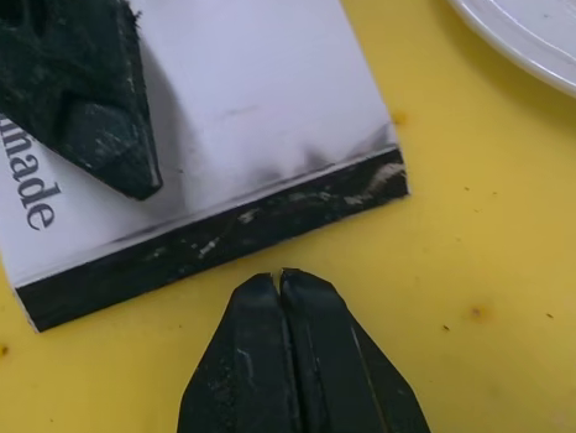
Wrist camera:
In this photo, the way the plate at (516, 4) must go, left or right, to reach the black striking strip is left.
Sliding the black striking strip over to the plate at (516, 4) would move it in the image in this vertical direction: up.
